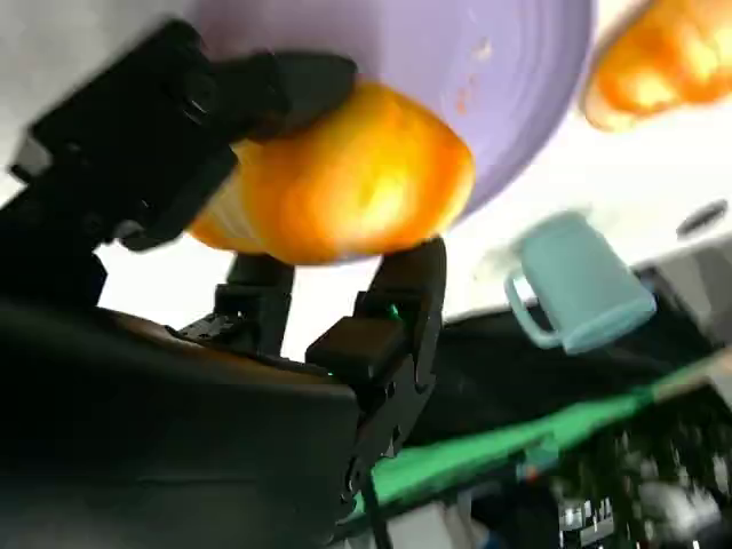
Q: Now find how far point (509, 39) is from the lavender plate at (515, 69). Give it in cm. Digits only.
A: 1.6
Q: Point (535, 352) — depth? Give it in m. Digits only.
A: 0.768
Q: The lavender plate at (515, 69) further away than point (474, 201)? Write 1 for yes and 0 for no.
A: 0
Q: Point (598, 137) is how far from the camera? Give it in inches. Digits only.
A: 11.6
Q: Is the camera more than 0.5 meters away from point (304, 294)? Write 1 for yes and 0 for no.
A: 0
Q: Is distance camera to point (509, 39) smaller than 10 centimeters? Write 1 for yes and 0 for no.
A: 0
